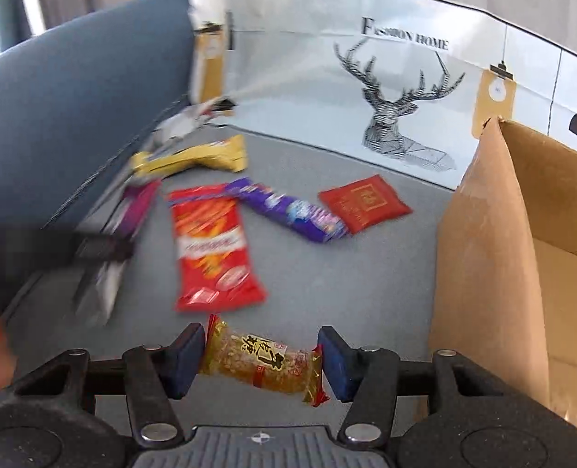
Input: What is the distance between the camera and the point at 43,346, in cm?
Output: 20.0cm
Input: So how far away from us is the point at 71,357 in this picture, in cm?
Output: 7.5cm
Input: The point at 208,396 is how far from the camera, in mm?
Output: 200mm
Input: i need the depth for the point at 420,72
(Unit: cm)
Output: 42.1cm
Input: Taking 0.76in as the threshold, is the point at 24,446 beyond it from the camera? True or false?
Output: True
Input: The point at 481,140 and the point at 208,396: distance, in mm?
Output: 280mm
